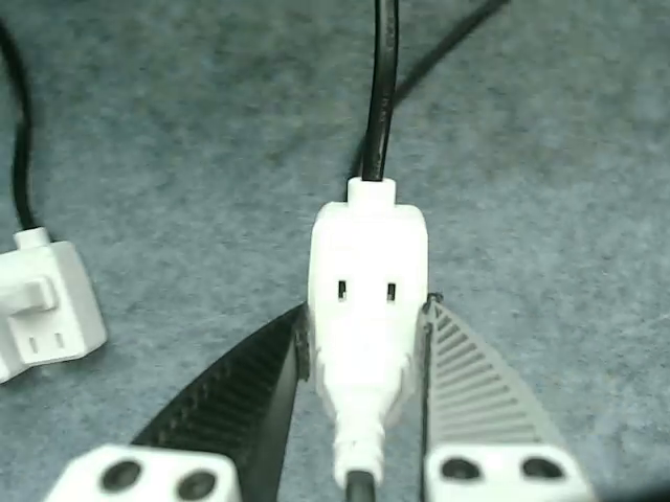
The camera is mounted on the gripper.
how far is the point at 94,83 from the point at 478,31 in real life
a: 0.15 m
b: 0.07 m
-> a
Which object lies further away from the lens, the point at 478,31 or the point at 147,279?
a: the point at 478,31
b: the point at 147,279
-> b
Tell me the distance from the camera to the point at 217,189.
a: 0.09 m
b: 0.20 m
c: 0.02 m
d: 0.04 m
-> b
